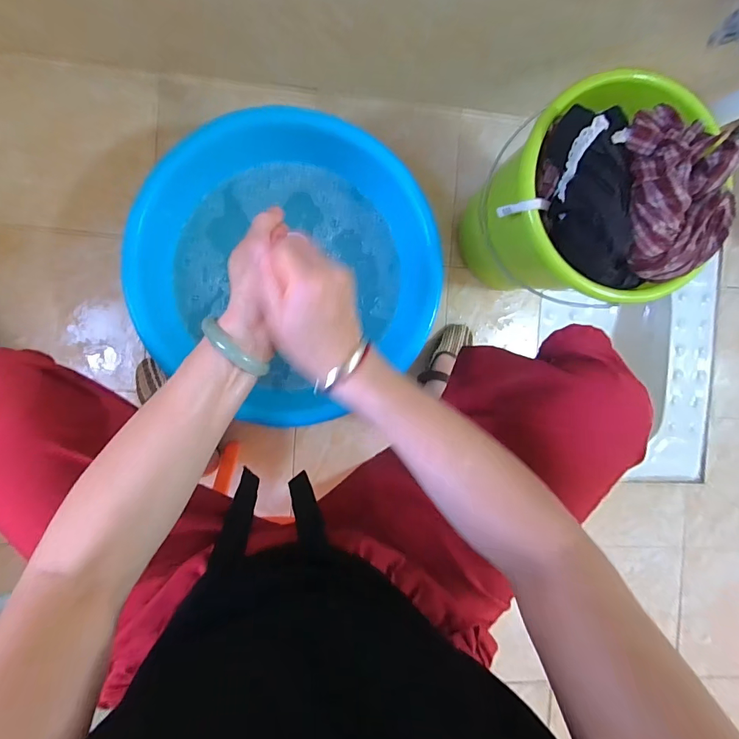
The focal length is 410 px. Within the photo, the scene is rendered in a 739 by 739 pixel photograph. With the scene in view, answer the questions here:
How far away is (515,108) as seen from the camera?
0.752 meters

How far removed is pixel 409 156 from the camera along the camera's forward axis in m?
0.822

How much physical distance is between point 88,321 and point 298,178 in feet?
1.558

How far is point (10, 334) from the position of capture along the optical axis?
68.6cm

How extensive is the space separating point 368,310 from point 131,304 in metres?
0.393

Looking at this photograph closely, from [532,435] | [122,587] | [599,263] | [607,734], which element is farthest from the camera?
[599,263]

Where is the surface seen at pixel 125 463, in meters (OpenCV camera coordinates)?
(-0.172, 0.065, 0.275)

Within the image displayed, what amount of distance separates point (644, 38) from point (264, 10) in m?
0.549

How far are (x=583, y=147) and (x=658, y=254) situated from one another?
6.90 inches

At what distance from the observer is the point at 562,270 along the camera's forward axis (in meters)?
0.582

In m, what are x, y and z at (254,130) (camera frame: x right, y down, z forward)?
(-0.195, -0.405, 0.642)

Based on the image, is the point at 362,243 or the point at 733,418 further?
the point at 733,418

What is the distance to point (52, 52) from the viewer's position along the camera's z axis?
0.633 meters

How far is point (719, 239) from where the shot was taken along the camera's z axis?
57.7 centimetres

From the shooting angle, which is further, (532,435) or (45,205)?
(45,205)

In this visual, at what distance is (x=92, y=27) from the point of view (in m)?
0.609

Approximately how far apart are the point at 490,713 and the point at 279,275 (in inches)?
15.35

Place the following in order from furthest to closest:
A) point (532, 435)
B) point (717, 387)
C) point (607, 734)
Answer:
1. point (717, 387)
2. point (532, 435)
3. point (607, 734)

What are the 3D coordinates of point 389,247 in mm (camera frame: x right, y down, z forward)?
(32, -226, 731)

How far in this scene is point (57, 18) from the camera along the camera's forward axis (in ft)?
1.937

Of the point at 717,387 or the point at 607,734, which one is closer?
the point at 607,734

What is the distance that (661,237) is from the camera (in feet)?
1.774

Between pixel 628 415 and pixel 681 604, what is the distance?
2.932 feet
